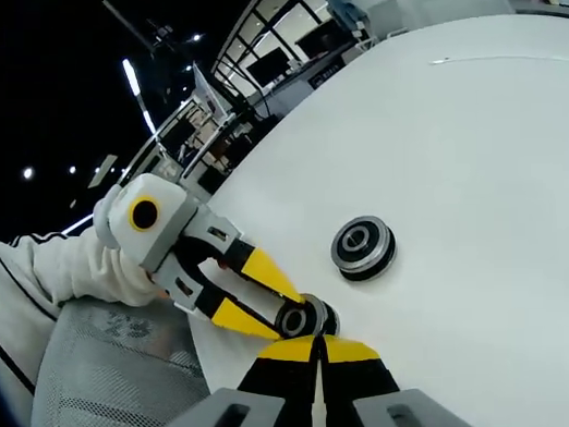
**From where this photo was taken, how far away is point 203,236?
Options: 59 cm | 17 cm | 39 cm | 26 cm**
17 cm

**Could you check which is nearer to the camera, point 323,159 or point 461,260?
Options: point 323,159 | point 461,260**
point 461,260

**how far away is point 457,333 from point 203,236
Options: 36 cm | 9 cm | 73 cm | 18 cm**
18 cm

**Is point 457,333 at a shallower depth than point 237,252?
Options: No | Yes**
Yes

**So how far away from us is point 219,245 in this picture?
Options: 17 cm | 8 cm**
17 cm

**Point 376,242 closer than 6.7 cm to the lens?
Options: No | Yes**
No

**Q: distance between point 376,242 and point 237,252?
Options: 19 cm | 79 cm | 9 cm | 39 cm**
9 cm

